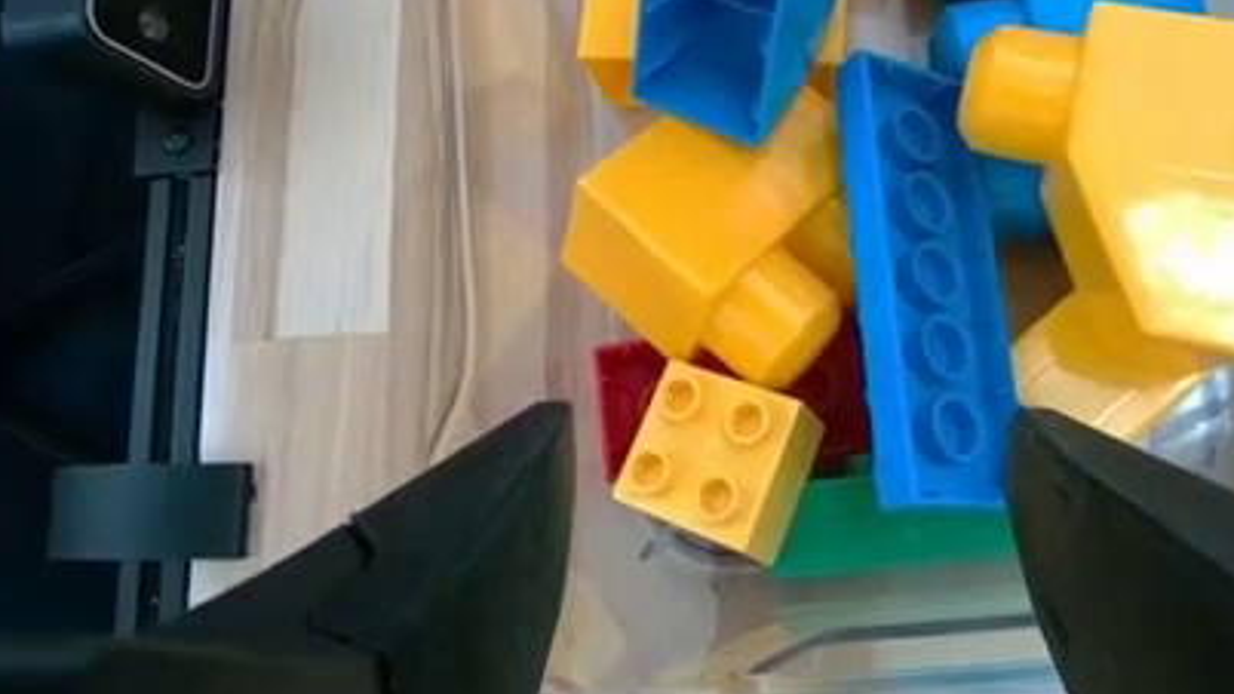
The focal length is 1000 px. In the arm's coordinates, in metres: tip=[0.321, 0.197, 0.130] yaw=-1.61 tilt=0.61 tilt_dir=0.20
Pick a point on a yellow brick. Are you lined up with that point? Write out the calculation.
Yellow brick: at (722, 449)
Going straight down, the gripper lands at: (832, 482)
Error right in the picture ≈ -0.021 m
Error up in the picture ≈ 0.006 m
Picture right, in the arm's axes = (cos(yaw), sin(yaw)) = (cos(-1.61), sin(-1.61)) = (-0.039, -0.999)
Picture up, in the arm's axes = (-sin(yaw), cos(yaw)) = (0.999, -0.039)
Move = error right * picture right + error up * picture up = -0.021 * (-0.039, -0.999) + 0.006 * (0.999, -0.039) = (0.007, 0.021) m
New position = tip + move = (0.321, 0.197) + (0.007, 0.021) = (0.328, 0.218) m
Distance to move = sqrt(0.007^2 + 0.021^2) = 0.022 m
Lined up (within 0.02 m)? 0.022 >= 0.02, so no
